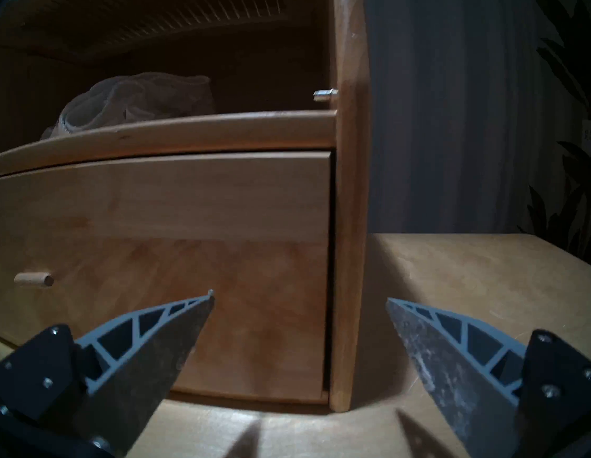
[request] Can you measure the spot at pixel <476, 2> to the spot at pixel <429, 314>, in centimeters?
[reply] 130.7
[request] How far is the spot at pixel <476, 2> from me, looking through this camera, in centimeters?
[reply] 74.6
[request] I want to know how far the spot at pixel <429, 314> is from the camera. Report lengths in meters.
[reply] 0.084
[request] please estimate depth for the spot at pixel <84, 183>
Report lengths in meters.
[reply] 0.122
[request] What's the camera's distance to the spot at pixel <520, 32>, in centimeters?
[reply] 75.6
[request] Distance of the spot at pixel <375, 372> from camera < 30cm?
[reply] yes
